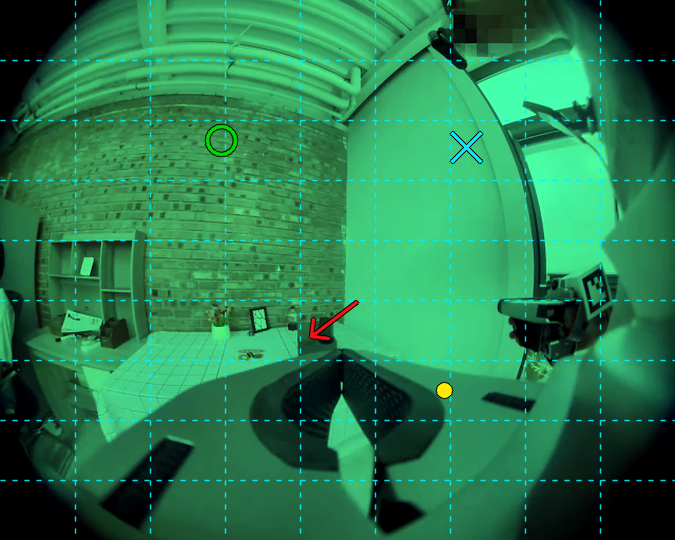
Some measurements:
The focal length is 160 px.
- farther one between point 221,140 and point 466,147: point 221,140
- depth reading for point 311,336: 65.9 centimeters
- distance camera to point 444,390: 5.2 centimeters
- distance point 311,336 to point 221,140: 141.0 centimeters
